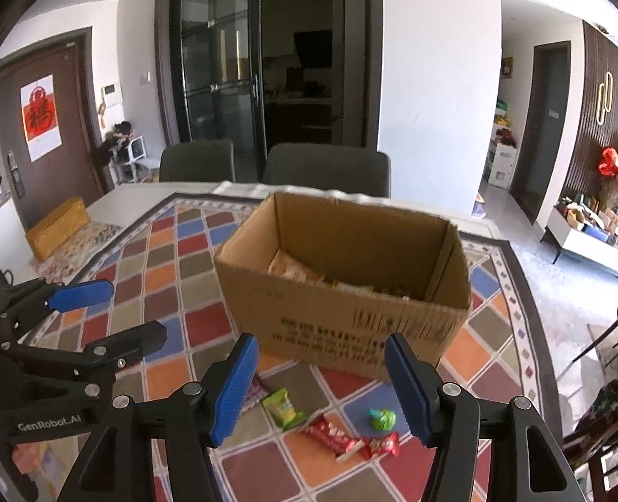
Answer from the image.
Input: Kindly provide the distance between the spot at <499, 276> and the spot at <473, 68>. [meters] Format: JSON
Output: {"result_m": 1.12}
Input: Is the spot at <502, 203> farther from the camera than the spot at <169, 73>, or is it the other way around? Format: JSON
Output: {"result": "spot at <502, 203>"}
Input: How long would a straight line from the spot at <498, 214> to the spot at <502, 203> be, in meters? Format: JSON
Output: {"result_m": 0.38}
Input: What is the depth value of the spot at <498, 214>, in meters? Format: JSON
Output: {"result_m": 2.14}
